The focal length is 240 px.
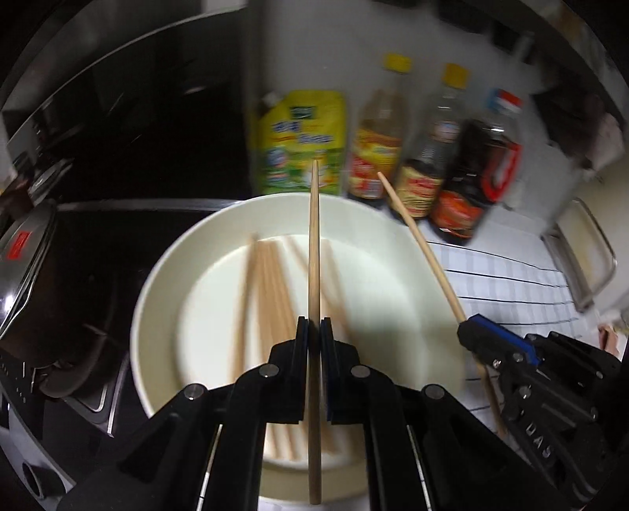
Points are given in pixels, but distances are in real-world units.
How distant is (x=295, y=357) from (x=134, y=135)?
398 millimetres

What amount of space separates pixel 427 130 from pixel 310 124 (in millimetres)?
167

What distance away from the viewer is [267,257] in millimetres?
271

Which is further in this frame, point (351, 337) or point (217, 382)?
point (351, 337)

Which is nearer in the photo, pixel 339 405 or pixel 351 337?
pixel 339 405

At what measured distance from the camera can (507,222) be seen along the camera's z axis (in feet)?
1.31

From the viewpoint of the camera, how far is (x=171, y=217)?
0.35 meters

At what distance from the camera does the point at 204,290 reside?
0.25 meters

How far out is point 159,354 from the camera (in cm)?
17.8

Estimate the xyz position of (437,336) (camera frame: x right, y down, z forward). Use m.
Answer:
(0.125, 0.073, 0.213)

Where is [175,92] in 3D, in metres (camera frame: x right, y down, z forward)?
(-0.177, -0.219, 0.211)

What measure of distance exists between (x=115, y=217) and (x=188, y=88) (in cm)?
29.4

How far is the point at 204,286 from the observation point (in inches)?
9.77

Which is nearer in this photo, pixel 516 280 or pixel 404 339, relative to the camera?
pixel 404 339

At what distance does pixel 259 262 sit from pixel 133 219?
0.952 ft

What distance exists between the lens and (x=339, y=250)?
29.0 cm

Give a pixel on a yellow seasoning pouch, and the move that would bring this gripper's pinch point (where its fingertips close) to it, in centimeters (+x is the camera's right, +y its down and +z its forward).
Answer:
(301, 140), offset (-1.9, -22.0, 19.6)

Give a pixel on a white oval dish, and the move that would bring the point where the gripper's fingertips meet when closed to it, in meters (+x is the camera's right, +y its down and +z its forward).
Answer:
[157, 315], offset (-0.147, 0.013, 0.059)

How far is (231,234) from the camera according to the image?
263mm
